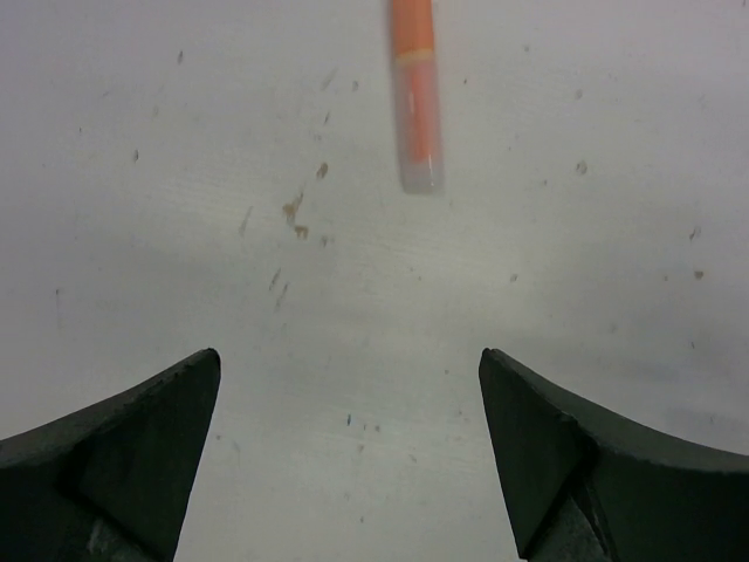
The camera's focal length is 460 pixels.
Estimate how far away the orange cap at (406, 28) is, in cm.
27.6
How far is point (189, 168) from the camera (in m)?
0.262
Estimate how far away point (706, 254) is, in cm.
30.0
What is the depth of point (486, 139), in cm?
28.1
